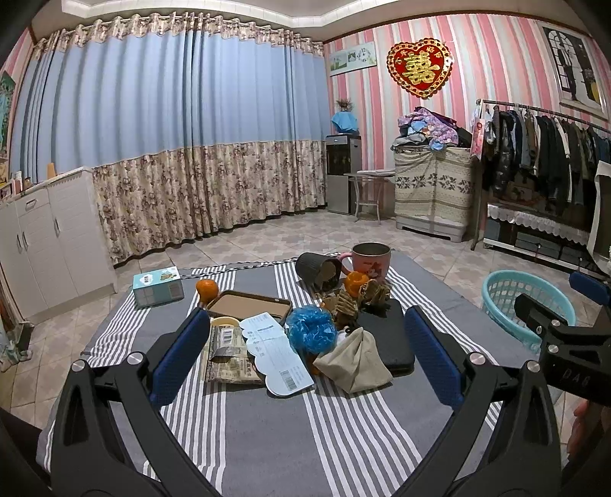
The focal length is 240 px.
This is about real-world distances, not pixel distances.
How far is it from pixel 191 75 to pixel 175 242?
5.675 ft

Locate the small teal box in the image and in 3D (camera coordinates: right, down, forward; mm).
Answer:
(157,286), at (-293, 85, 396)

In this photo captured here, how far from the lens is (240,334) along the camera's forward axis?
11.52 inches

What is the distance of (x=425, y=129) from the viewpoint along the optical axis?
1799 millimetres

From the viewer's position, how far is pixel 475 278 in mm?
1279

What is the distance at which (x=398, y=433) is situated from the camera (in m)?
0.17

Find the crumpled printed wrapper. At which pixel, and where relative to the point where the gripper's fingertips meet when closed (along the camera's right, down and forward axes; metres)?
(227, 357), offset (-0.098, 0.108, 0.128)

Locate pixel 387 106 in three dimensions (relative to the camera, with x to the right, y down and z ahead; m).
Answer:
(1.000, -1.655, 2.404)

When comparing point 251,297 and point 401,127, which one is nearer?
point 251,297

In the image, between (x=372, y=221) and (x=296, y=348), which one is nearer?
(x=296, y=348)

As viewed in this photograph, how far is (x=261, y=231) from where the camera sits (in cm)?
247.1

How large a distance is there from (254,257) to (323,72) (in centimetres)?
284.7

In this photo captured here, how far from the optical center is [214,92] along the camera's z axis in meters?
1.96

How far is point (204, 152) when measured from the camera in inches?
82.86

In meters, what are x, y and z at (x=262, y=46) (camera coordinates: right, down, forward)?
(-0.523, -2.386, 2.098)

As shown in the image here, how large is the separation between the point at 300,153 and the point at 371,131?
37.77 inches

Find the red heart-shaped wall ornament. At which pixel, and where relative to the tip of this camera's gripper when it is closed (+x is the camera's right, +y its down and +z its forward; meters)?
(419, 69), offset (1.295, -2.018, 1.778)

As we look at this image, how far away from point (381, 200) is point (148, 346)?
2.79 m

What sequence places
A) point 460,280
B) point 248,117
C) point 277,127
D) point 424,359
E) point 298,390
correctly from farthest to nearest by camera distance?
point 277,127 → point 248,117 → point 460,280 → point 298,390 → point 424,359

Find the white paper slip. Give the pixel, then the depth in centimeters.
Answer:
(276, 353), 26.4 centimeters

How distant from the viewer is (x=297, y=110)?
2.67m
